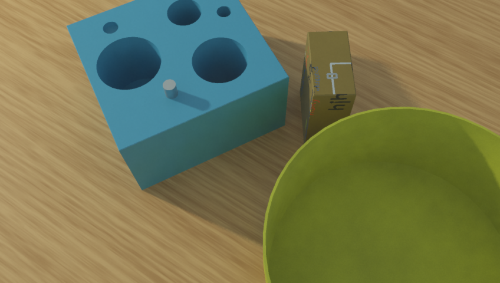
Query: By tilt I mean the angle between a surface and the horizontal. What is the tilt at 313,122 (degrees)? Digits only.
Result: 90
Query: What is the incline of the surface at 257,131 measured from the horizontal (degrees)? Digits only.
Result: 90
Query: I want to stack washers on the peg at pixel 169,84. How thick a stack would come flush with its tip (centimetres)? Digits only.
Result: 1.2
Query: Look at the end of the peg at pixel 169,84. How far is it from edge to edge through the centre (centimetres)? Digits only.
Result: 1.0
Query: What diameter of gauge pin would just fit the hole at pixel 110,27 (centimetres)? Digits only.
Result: 1.3
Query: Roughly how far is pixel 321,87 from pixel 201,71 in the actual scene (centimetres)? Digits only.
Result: 11.5
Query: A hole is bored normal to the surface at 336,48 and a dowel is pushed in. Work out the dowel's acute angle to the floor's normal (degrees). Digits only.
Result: 0
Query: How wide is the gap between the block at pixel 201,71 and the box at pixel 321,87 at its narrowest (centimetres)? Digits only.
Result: 1.6
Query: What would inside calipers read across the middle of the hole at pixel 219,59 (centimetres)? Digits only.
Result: 4.5
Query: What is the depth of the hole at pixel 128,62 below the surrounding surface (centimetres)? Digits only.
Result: 6.0
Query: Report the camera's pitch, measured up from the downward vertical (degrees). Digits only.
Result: 27
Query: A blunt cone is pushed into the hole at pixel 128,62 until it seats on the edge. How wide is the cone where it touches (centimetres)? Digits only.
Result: 5.2
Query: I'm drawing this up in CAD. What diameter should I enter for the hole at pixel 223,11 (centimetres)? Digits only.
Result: 1.2
